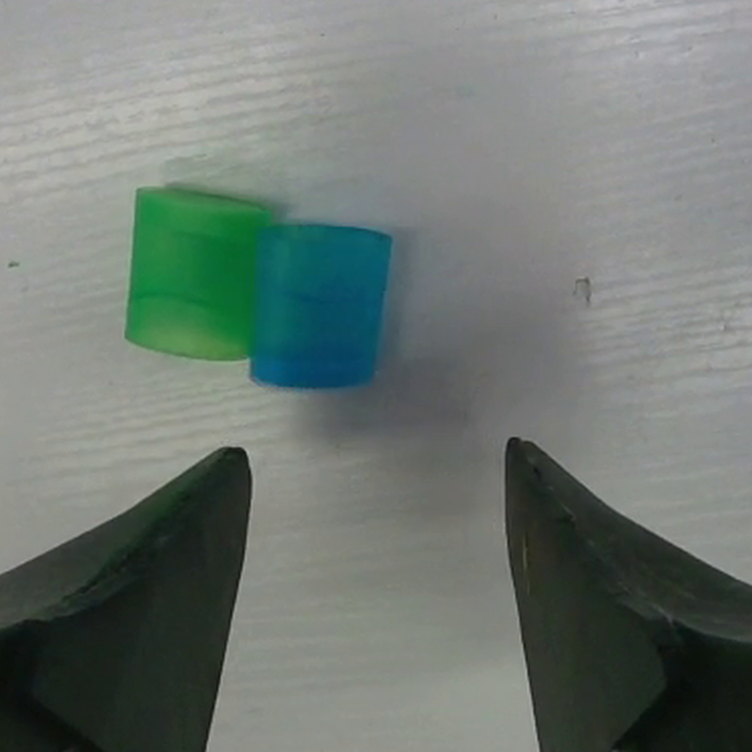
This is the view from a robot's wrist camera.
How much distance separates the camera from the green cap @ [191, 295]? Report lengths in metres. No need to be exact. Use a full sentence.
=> The distance from the camera to the green cap @ [191, 295] is 0.15 metres.
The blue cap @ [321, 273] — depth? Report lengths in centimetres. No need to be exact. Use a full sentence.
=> The blue cap @ [321, 273] sits 15 centimetres from the camera.
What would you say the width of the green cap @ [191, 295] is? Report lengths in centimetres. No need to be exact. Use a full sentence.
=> In reality, the green cap @ [191, 295] is 2 centimetres wide.
